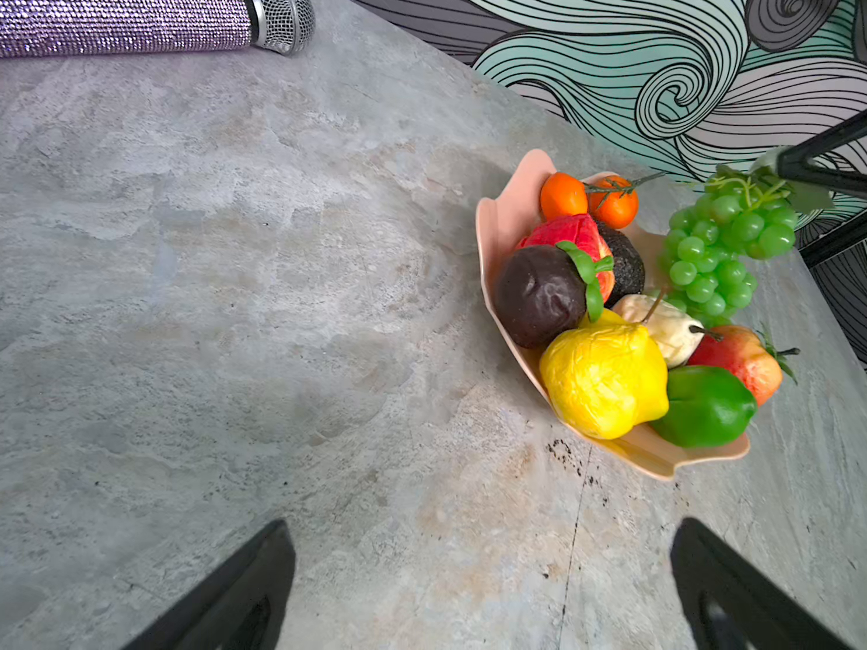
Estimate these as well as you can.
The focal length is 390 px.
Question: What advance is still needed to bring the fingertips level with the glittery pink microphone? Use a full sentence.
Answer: Only counting the approach direction, the glittery pink microphone is forward of the fingertip plane by 209 mm.

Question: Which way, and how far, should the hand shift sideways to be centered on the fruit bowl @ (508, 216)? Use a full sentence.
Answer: The off-center distance of the fruit bowl from the gripper centerline is 23 mm right.

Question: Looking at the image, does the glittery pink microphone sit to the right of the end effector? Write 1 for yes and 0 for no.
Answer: 0

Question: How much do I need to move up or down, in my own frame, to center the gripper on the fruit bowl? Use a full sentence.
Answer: On the wrist cam picture, the fruit bowl is away from where the fingers aim, vertically, by 13 mm up.

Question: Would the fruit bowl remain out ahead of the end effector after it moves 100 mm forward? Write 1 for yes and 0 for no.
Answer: 1

